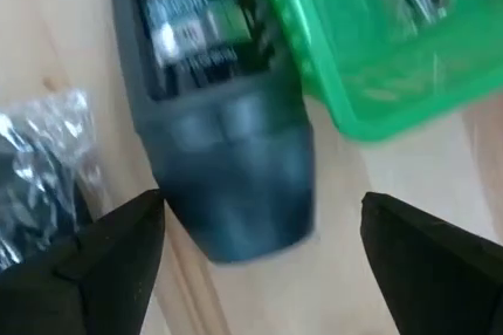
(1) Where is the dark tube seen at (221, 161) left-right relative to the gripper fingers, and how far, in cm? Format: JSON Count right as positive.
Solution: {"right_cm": -1.2}
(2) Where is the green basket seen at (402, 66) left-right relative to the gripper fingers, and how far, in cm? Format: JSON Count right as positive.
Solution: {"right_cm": 4.4}
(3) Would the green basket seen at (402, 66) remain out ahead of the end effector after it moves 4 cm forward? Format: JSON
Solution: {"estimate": false}
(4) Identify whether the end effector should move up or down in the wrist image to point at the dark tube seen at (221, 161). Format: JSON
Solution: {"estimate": "up"}
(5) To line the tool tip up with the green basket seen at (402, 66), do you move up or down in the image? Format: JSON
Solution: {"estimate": "up"}
